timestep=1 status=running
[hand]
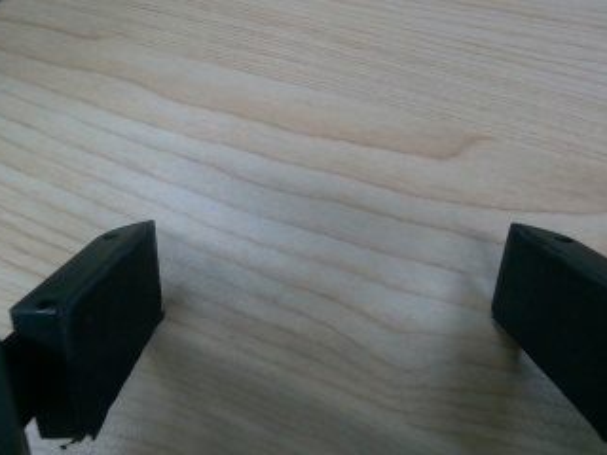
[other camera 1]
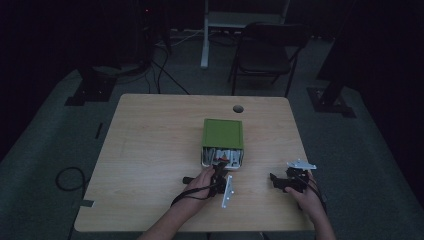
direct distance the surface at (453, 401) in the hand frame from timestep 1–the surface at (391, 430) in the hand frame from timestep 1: 1.6 centimeters
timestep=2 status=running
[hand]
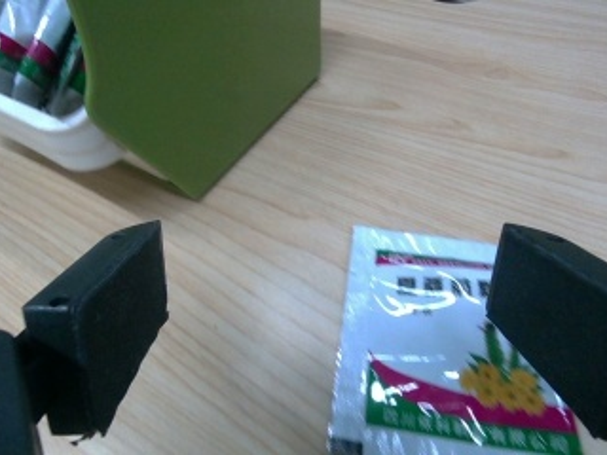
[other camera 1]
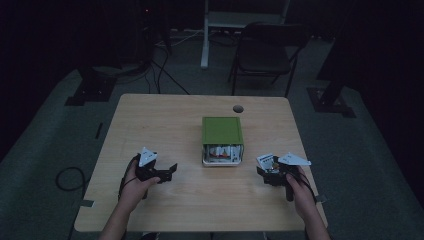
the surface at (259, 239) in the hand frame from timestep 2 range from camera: 17.2 centimeters
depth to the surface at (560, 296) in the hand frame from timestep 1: 7.3 centimeters
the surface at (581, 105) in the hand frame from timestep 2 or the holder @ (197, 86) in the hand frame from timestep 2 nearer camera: the holder @ (197, 86) in the hand frame from timestep 2
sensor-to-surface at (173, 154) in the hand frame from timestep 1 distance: 12.0 centimeters
